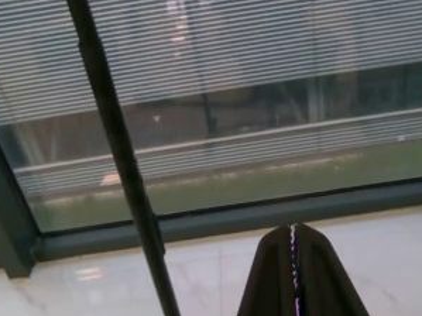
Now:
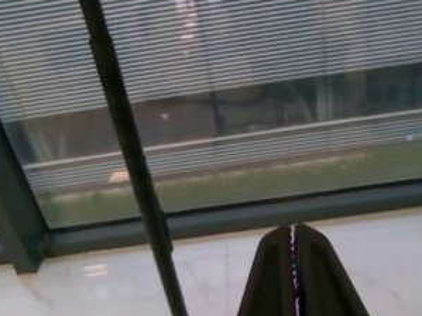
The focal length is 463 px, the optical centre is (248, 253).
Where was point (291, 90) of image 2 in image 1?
[282, 92]
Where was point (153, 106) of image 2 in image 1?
[144, 108]
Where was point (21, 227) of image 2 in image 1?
[13, 231]
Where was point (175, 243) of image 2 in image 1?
[168, 245]
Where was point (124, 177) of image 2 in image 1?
[116, 179]
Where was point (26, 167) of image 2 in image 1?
[16, 170]
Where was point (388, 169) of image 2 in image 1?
[380, 170]
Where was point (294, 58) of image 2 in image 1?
[285, 60]
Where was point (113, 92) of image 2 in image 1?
[103, 96]
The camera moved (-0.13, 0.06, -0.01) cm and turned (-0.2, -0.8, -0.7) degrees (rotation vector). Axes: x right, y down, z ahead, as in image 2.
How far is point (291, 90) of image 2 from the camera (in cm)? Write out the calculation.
In image 1: (282, 92)
Lens distortion: small
With the camera's turn undone = (282, 92) rotated by (0.2, 0.8, 0.7) degrees = (291, 90)
Parallax in x = 291 - 291 = 0 px, too small to triangulate
Depth ≈ 139.2 cm
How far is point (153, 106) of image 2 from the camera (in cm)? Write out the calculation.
In image 1: (144, 108)
Lens distortion: small
With the camera's turn undone = (144, 108) rotated by (0.2, 0.8, 0.7) degrees = (152, 105)
Parallax in x = 152 - 153 = -1 px, too small to triangulate
Depth ≈ 138.0 cm
